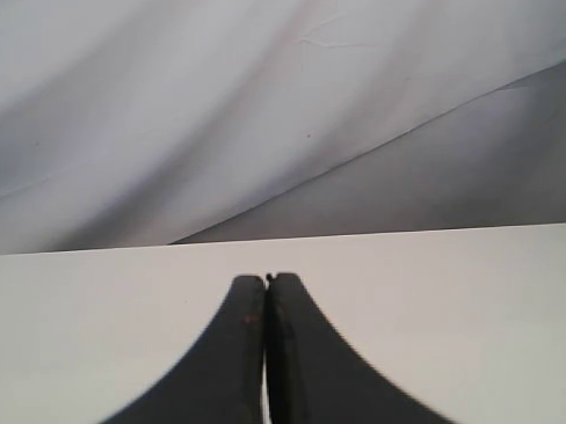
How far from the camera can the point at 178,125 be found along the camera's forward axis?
2.191ft

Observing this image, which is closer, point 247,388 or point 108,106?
point 247,388

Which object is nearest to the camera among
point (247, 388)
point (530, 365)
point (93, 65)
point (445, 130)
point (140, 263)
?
point (247, 388)

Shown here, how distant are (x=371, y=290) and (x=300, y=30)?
1.051 ft

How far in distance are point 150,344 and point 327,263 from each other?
18.4 cm

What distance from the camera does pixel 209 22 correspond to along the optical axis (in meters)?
0.621

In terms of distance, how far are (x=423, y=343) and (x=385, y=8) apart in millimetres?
399

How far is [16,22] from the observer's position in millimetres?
580

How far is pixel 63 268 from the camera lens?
1.705 ft

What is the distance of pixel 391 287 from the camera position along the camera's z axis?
1.591 feet

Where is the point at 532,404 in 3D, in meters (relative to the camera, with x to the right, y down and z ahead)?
(0.149, 0.115, 0.356)

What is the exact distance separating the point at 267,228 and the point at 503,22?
0.380 m

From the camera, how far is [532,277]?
1.643 ft

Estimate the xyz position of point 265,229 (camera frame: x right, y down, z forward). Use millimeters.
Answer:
(-24, 24, 761)

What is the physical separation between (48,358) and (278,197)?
0.396 m

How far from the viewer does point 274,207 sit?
74.8cm

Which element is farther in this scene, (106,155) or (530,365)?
(106,155)

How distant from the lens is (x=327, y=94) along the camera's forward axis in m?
0.682

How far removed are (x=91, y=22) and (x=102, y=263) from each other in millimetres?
263

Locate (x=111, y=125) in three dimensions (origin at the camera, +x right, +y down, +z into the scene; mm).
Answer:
(-199, -101, 655)

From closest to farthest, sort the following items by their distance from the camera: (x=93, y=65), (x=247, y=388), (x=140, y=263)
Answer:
(x=247, y=388), (x=140, y=263), (x=93, y=65)

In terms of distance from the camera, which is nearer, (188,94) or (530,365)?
(530,365)

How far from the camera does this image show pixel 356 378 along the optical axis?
0.079m
